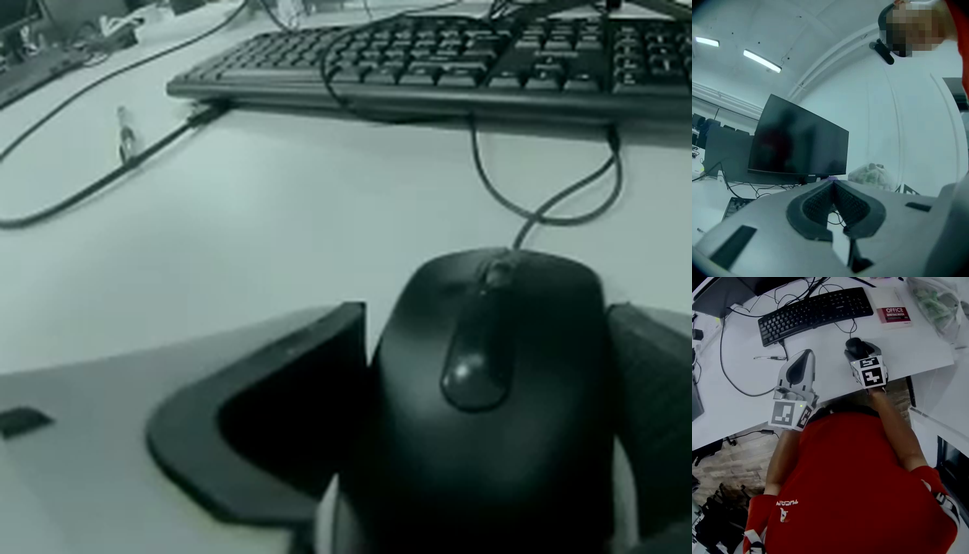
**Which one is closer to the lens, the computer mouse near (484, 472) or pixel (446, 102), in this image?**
The computer mouse near (484, 472).

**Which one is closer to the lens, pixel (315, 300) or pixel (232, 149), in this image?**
Pixel (315, 300).

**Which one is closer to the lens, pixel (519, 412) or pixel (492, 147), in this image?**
Pixel (519, 412).

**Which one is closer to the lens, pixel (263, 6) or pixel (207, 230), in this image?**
Pixel (207, 230).

